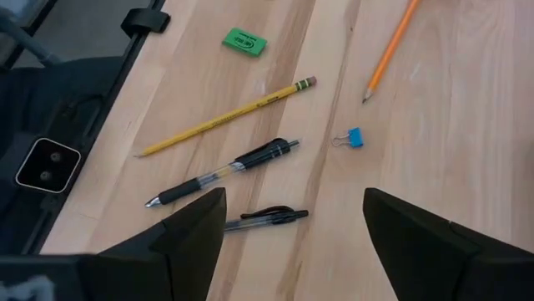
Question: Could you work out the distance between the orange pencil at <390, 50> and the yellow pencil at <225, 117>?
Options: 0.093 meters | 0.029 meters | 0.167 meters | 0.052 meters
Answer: 0.167 meters

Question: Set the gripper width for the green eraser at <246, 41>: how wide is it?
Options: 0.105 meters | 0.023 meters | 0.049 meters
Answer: 0.023 meters

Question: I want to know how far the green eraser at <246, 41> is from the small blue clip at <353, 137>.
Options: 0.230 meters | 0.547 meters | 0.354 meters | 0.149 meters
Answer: 0.149 meters

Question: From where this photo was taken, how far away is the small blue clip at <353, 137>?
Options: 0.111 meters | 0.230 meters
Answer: 0.230 meters

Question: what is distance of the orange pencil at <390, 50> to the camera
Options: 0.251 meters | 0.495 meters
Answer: 0.251 meters

